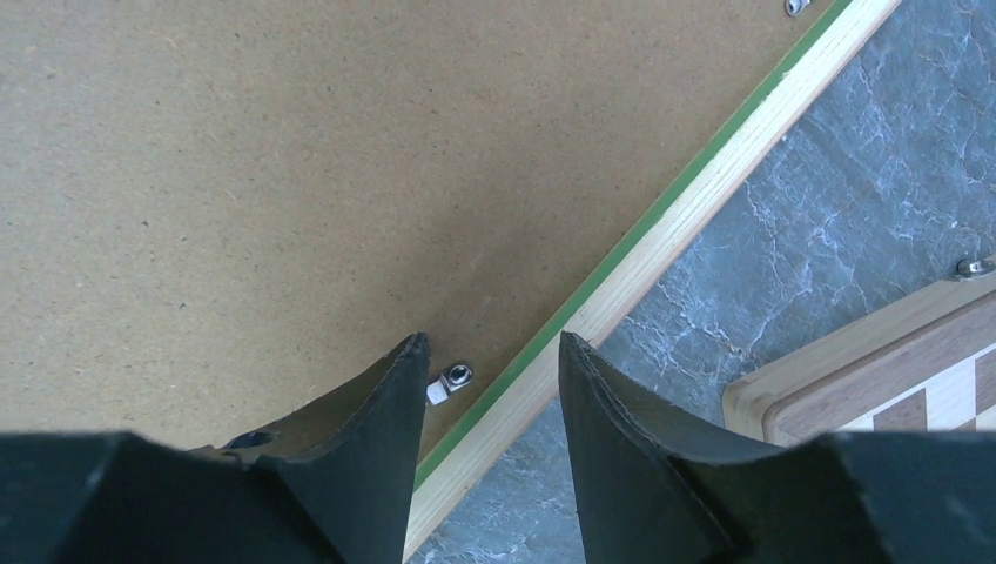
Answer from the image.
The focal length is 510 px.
Input: To center the gripper on the chessboard at pixel (897, 375), go left or right?
Output: Easy: right.
Input: Compared with the jaws, is the metal clip at pixel (455, 378) on the left or the right?
Output: Left for the metal clip at pixel (455, 378).
Input: What's the along-axis gap between the gripper tips and the chessboard at pixel (897, 375)?
Output: 21 mm ahead.
Input: Find the depth of the metal clip at pixel (455, 378).
Output: The metal clip at pixel (455, 378) sits about 163 mm away.
